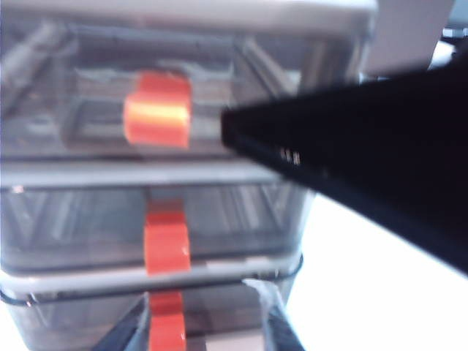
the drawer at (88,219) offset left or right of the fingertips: left by 49 millimeters
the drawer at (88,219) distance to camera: 126 millimeters
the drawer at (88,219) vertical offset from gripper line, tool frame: up by 4 millimeters
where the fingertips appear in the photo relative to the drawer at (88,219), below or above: below
